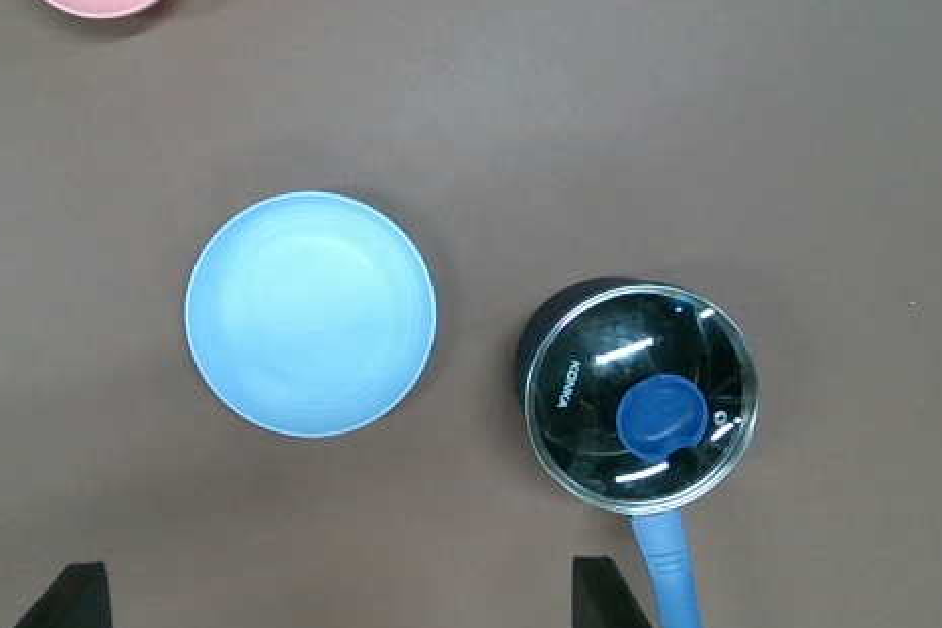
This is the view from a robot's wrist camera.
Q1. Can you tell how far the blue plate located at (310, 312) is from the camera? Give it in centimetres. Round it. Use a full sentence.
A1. The estimated depth of the blue plate located at (310, 312) from the camera is 64 cm.

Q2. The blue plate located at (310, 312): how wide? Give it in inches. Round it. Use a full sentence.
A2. To fit around the blue plate located at (310, 312), the fingers should spread 8 in.

